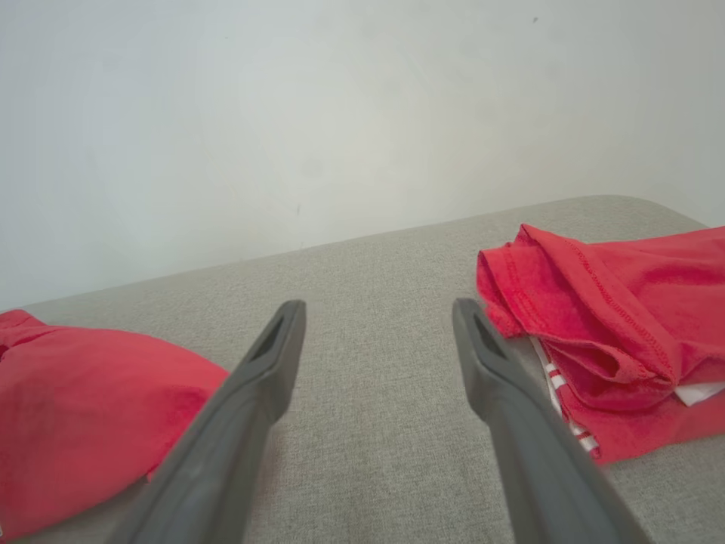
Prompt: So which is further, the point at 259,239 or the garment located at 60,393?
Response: The point at 259,239.

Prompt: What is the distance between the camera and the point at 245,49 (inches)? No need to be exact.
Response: Approximately 19 inches.

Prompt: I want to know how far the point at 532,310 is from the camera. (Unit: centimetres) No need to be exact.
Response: Approximately 22 centimetres.

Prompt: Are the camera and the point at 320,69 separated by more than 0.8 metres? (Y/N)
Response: N.

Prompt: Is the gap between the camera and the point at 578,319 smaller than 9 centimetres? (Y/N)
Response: N.

